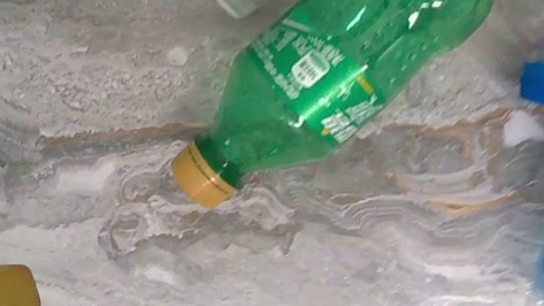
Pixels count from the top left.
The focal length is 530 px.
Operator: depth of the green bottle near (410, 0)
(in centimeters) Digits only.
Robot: 21.8
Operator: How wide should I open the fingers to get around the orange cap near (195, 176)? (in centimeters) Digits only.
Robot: 1.6
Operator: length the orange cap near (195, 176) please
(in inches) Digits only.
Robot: 1.1
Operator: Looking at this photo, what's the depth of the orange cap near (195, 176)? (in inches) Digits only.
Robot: 9.1
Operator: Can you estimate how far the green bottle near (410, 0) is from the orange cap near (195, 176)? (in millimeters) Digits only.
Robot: 118
